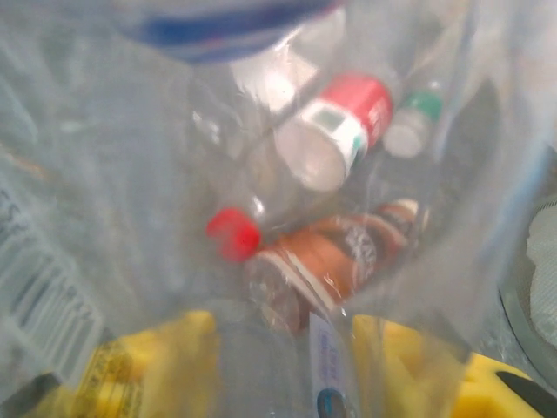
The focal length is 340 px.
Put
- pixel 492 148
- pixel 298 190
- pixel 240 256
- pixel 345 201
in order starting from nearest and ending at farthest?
1. pixel 240 256
2. pixel 298 190
3. pixel 345 201
4. pixel 492 148

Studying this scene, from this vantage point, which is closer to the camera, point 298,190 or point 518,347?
point 298,190

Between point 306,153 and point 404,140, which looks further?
point 404,140

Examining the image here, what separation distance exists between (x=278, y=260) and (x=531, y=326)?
0.28m

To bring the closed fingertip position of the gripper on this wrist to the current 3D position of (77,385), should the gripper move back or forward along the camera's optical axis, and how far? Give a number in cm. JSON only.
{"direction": "back", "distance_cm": 3.4}

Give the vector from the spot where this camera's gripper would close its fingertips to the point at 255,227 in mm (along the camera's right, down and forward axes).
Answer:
(-18, -21, 131)

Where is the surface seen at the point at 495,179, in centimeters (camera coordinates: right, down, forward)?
(25.4, -3.1, 40.1)

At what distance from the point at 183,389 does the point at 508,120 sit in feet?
1.73

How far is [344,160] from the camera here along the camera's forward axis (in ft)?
0.82

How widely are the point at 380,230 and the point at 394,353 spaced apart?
0.18 m

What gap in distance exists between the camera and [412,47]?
0.43 metres

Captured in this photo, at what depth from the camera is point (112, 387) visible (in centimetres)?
6.1

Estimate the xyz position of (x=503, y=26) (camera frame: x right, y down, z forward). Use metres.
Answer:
(0.290, -0.235, 0.442)

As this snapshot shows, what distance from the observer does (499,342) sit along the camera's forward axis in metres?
0.32

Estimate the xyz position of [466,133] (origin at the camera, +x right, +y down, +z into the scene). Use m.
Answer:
(0.225, -0.088, 0.410)

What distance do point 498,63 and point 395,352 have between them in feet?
1.70

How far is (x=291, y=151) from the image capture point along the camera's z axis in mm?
265

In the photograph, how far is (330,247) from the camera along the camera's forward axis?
0.21 meters

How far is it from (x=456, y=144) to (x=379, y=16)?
18.7cm

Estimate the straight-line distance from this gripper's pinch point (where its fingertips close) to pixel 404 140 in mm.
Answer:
267

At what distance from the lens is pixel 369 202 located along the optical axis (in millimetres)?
314

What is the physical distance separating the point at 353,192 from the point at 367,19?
24.0cm

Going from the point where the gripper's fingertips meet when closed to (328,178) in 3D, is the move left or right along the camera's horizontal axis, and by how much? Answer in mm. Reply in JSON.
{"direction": "right", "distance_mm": 36}

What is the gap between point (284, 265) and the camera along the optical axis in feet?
0.64

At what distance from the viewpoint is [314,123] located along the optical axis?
0.808 ft

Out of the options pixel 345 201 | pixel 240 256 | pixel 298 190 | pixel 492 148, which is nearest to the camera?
pixel 240 256

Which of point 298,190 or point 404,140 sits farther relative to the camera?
point 404,140
